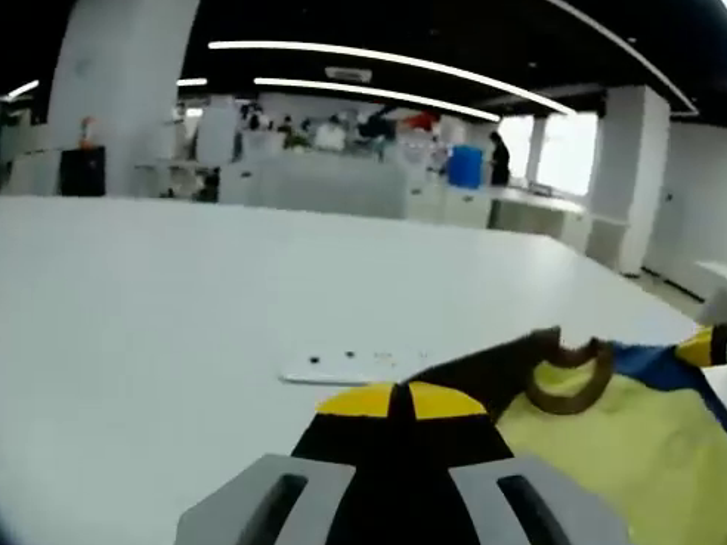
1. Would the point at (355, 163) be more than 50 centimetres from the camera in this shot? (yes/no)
yes
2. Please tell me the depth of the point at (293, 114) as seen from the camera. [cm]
It's 556.7 centimetres away.
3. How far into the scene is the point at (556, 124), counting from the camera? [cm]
Approximately 442.0 centimetres.
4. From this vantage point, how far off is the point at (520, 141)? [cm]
It's 524.3 centimetres away.
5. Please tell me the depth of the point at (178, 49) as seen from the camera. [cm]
Roughly 204.0 centimetres.
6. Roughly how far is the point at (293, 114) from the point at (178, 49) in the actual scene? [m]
It's about 3.698 metres.
